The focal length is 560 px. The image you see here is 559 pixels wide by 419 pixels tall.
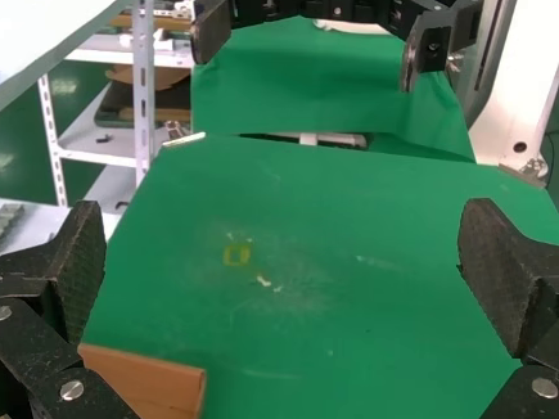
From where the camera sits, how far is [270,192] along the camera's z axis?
2.692 feet

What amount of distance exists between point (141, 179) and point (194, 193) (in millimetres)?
138

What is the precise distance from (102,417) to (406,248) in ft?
2.276

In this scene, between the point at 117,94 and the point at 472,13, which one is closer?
the point at 472,13

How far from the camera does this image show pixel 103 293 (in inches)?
24.70

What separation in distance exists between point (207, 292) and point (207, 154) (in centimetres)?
30.4

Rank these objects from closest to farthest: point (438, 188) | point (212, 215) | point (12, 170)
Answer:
point (212, 215)
point (438, 188)
point (12, 170)

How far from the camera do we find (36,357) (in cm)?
9.1

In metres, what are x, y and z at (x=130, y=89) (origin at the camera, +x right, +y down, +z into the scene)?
(-0.563, -0.453, 2.053)

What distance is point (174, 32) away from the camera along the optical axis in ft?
5.119

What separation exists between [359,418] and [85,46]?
1351 millimetres

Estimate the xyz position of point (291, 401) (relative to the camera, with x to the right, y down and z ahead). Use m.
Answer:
(0.010, 0.183, 0.544)

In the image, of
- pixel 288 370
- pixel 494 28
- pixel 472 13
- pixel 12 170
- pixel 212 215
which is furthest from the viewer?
pixel 12 170

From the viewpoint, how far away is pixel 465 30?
279 mm

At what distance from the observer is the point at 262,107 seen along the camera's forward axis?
1472 millimetres

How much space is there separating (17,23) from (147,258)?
306 millimetres

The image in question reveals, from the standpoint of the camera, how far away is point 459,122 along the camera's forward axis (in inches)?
55.34

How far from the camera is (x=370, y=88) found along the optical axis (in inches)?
56.57

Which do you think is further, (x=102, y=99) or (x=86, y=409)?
(x=102, y=99)

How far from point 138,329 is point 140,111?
1.202 feet

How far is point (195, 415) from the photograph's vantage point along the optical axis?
0.503m

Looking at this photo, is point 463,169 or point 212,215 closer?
point 212,215

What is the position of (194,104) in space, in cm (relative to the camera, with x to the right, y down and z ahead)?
(-22.8, -27.9, 146.7)
